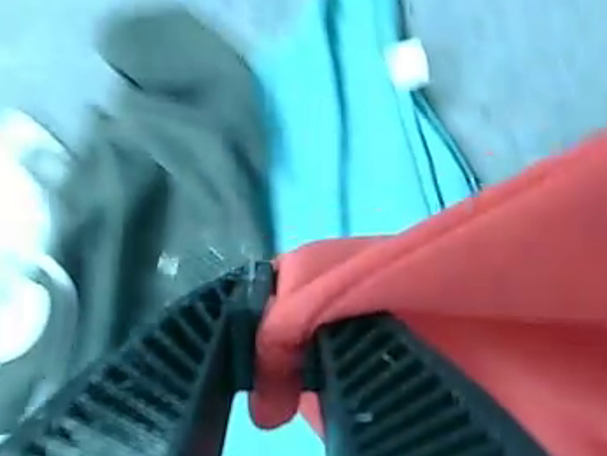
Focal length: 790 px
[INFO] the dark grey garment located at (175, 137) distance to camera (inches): 15
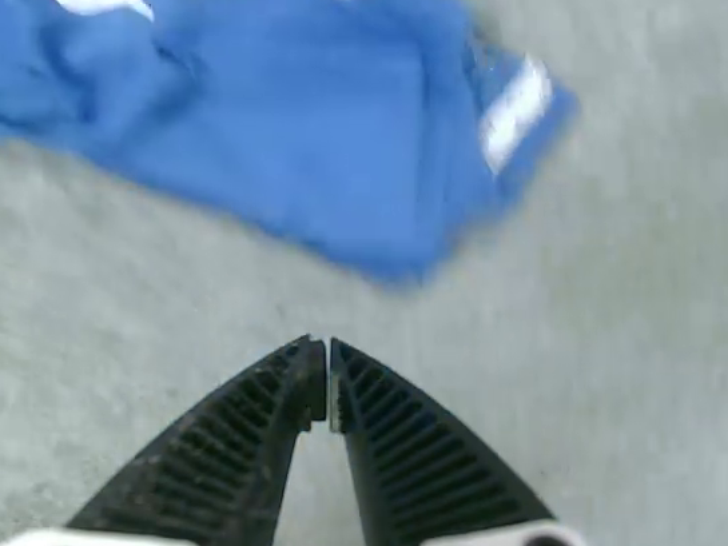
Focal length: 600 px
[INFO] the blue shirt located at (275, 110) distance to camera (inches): 9
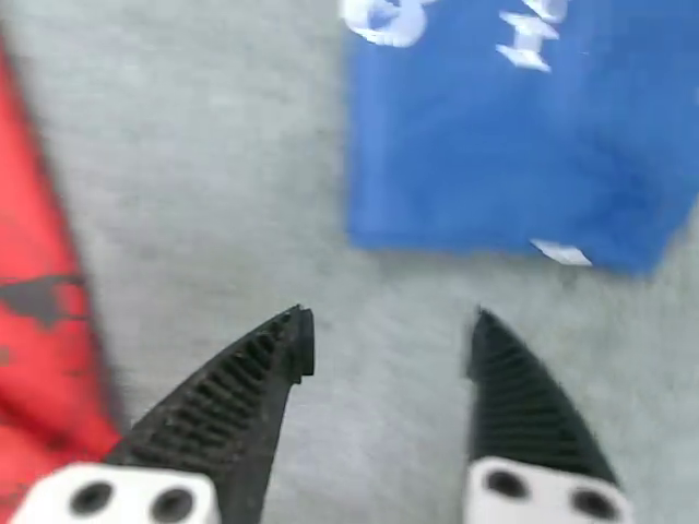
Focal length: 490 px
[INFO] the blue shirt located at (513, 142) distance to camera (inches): 9
